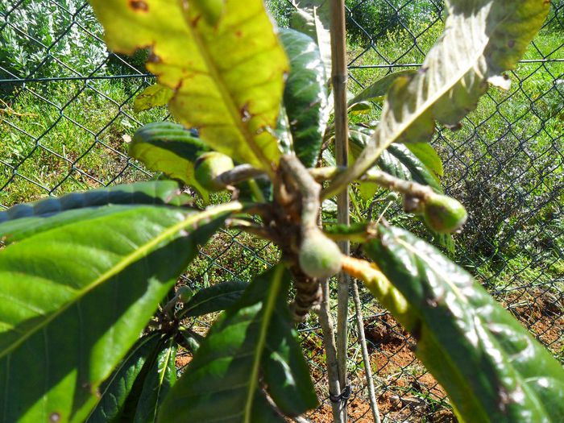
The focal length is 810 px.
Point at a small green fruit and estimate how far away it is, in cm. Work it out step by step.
Position in the image: (319, 255)
Opposite edges: (307, 232), (329, 276)
Span in pixels = sqrt((329 - 307)^2 + (276 - 232)^2) = 49 px
Real span ≈ 2.1 cm
Depth = focal length * real span / span in pixels = 810 * 2.1 / 49 = 34.7 cm
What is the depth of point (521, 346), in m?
0.369
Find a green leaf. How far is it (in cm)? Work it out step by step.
Position in the image: (240, 360)
Opposite edges: (201, 421), (288, 275)
Span in pixels = sqrt((288 - 201)^2 + (421 - 275)^2) = 170 px
Real span ≈ 8.1 cm
Depth = focal length * real span / span in pixels = 810 * 8.1 / 170 = 38.6 cm
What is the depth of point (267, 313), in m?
0.392
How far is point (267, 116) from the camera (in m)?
0.361
